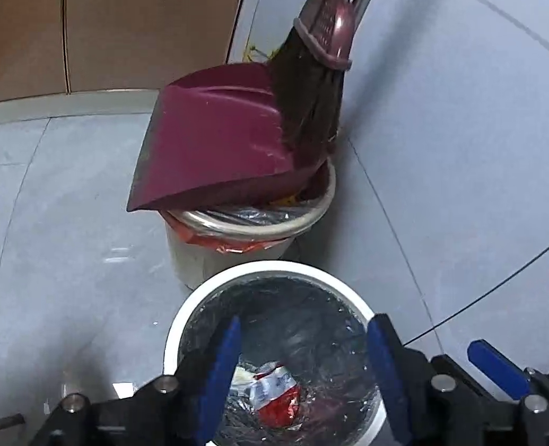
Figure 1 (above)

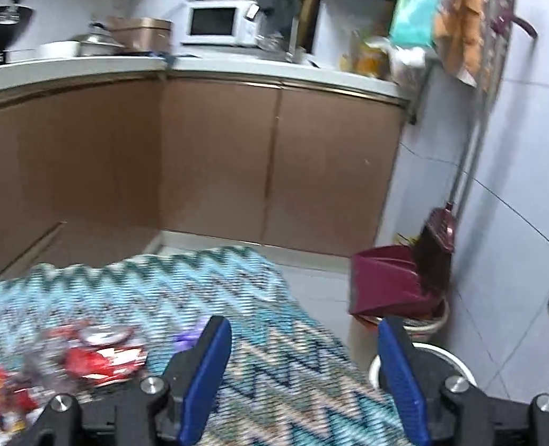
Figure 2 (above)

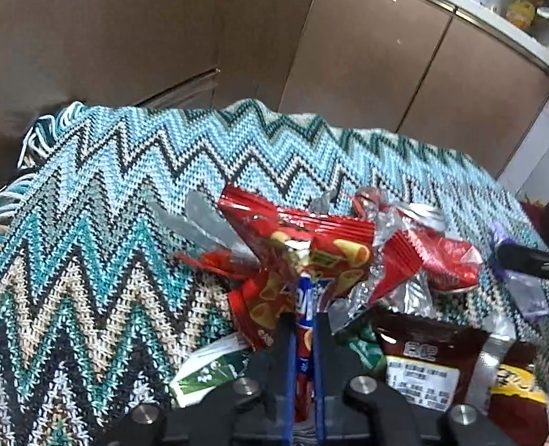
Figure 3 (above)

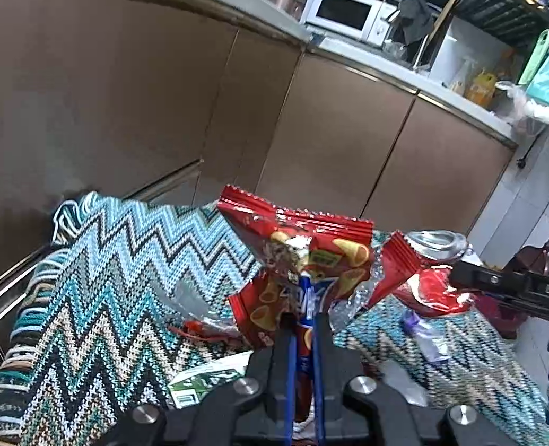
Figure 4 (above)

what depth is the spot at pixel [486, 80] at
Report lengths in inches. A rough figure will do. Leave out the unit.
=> 48
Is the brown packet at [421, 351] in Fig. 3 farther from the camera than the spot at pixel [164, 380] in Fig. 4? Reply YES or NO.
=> NO
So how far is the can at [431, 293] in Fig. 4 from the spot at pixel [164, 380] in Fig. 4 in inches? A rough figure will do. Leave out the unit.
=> 9
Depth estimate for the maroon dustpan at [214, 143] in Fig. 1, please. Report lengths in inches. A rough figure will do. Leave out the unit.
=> 16
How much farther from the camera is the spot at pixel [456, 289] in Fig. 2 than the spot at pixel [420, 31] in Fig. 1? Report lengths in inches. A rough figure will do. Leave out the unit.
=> 19
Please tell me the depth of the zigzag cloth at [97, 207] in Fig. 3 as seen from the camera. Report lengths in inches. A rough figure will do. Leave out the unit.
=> 8
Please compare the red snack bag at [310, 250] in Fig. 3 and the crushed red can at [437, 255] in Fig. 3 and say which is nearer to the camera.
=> red snack bag
